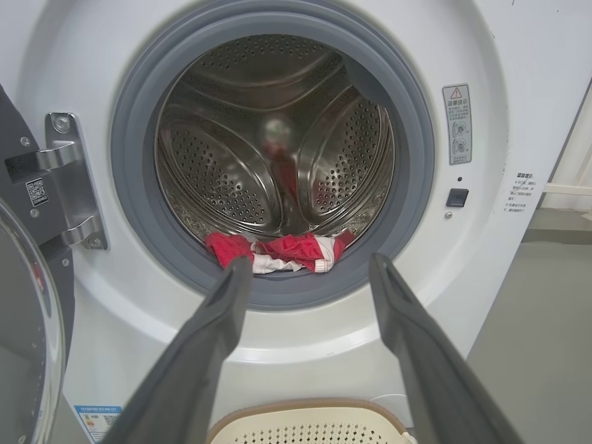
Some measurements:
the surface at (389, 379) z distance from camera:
18 inches
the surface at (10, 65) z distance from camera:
10 inches
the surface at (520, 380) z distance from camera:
26 inches
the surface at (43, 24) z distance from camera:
9 inches
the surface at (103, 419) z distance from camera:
17 inches
